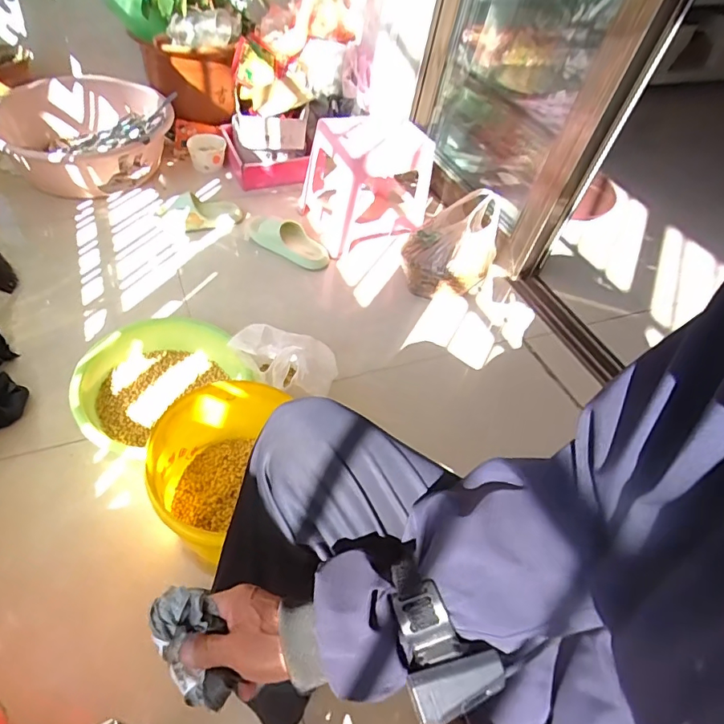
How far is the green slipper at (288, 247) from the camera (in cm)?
138.9
